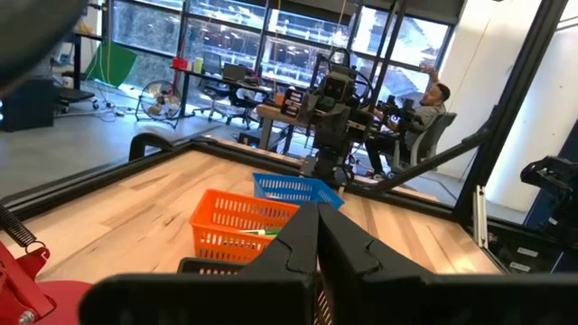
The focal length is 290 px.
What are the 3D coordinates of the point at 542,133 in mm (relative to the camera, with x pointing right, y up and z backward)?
(2842, 365, -3270)

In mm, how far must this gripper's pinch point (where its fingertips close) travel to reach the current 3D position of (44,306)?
215

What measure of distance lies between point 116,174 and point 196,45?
4.02m

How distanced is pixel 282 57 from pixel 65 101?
2695mm

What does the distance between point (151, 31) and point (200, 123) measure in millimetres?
1462

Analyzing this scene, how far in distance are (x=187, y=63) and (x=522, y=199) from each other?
14.971ft

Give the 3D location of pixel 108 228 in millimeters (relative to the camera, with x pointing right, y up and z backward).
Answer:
(-247, -86, -395)

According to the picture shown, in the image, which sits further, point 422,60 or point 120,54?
point 120,54

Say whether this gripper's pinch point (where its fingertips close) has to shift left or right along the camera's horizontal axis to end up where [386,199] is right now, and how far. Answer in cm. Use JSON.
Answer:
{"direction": "right", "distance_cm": 23.4}

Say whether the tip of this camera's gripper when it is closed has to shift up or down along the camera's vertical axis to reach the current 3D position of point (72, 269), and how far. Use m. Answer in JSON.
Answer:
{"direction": "down", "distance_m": 0.094}

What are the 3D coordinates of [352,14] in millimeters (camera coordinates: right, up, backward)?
(770, 1876, -3625)

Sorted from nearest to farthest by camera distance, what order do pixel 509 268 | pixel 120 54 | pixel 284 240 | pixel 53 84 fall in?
1. pixel 284 240
2. pixel 509 268
3. pixel 53 84
4. pixel 120 54

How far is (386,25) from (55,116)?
13.313ft

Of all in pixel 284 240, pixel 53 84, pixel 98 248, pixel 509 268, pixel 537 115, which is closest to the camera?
pixel 284 240

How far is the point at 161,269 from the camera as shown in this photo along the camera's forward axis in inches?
13.61

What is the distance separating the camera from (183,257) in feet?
1.19

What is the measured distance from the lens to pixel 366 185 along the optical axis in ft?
2.52

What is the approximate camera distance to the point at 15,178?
200.1 cm

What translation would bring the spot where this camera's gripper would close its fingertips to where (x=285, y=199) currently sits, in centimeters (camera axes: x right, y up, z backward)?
(-2.0, -4.7, -45.3)

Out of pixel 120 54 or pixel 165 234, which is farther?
pixel 120 54

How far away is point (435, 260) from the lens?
52.1 centimetres

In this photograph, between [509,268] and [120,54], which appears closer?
[509,268]

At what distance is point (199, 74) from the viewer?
3.86 metres

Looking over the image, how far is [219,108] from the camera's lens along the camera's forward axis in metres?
4.11

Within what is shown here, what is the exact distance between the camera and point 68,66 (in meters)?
3.93

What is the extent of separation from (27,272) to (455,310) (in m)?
0.27

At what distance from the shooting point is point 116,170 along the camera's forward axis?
54.0 centimetres
